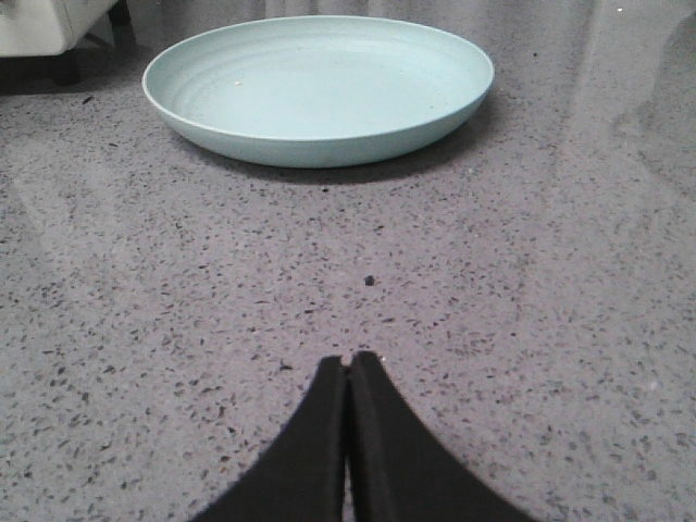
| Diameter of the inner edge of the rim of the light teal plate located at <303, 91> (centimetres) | 19.1 cm |
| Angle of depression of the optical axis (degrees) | 39 degrees |
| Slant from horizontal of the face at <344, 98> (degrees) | 1 degree |
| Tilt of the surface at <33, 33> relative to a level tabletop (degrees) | 88 degrees |
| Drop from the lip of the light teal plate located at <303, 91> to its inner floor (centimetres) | 2.3 cm |
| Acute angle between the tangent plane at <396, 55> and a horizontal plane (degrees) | 29 degrees |
